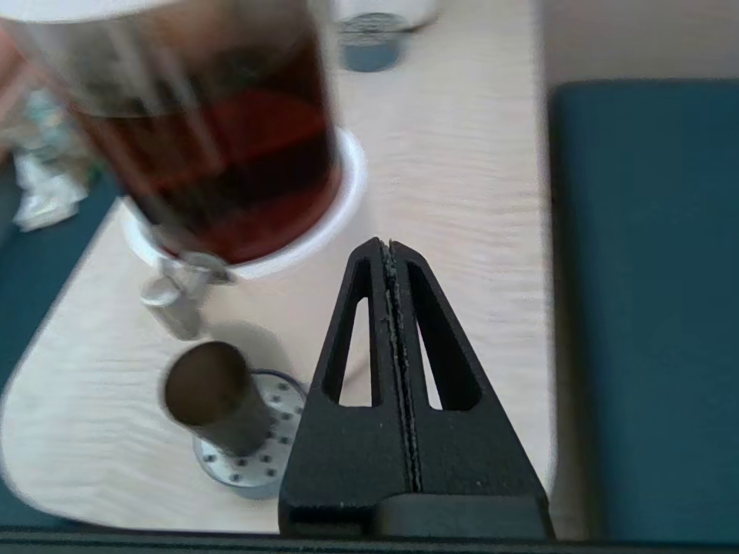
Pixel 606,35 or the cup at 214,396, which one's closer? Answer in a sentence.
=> Of the cup at 214,396 and pixel 606,35, the one in front from the camera's view is the cup at 214,396.
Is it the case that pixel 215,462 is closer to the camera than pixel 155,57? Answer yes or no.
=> No
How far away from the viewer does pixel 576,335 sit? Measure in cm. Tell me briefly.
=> The range from the camera to pixel 576,335 is 93.7cm.
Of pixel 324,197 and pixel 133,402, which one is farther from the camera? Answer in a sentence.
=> Between pixel 133,402 and pixel 324,197, the object deeper in the scene is pixel 133,402.
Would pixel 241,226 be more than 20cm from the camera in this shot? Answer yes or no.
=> Yes
